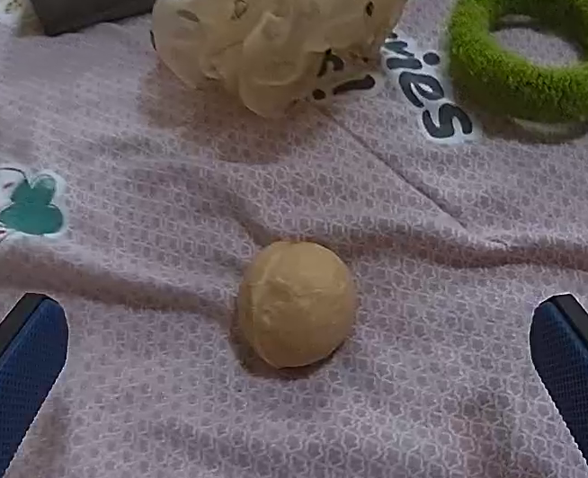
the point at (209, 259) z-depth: 167 millimeters.
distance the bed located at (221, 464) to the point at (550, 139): 147 millimeters.
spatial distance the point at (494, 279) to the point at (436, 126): 63 millimeters.
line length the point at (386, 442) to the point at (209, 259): 75 millimeters.
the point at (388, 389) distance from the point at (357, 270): 37 millimeters.
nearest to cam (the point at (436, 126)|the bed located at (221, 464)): The bed located at (221, 464).
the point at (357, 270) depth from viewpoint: 161 millimeters.
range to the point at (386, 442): 132 millimeters.
